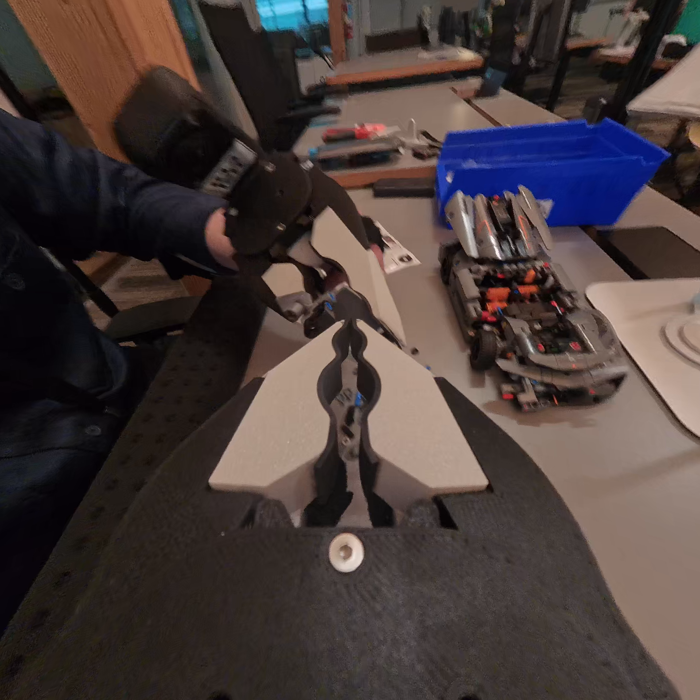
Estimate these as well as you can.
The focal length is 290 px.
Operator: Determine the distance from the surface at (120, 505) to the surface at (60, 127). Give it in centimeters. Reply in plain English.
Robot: Going straight from the surface at (120, 505) to the surface at (60, 127) covers 294.3 centimeters.
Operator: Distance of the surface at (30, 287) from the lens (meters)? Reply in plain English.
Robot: From the viewpoint of this photo, the surface at (30, 287) is 0.259 meters away.
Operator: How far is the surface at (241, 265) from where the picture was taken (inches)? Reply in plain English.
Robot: Relative to the camera, the surface at (241, 265) sits at a depth of 8.5 inches.
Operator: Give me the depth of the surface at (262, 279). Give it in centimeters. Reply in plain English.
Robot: From the lens, the surface at (262, 279) is about 21.0 centimeters away.
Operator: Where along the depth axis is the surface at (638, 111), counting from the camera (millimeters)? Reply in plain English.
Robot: From the lens, the surface at (638, 111) is about 349 millimeters away.
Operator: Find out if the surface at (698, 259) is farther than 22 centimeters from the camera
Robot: yes
